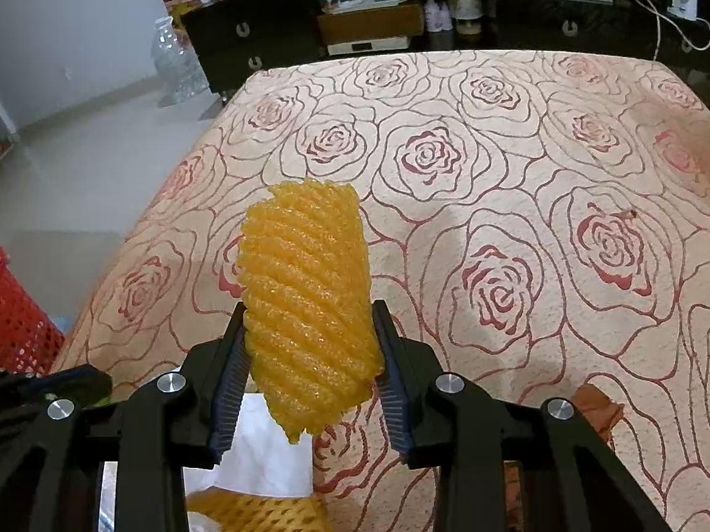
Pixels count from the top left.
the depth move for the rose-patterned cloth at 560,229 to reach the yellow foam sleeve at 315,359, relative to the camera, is closer
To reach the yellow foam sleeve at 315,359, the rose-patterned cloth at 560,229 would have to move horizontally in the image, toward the left.
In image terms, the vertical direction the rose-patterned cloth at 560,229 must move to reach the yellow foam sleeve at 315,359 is down.
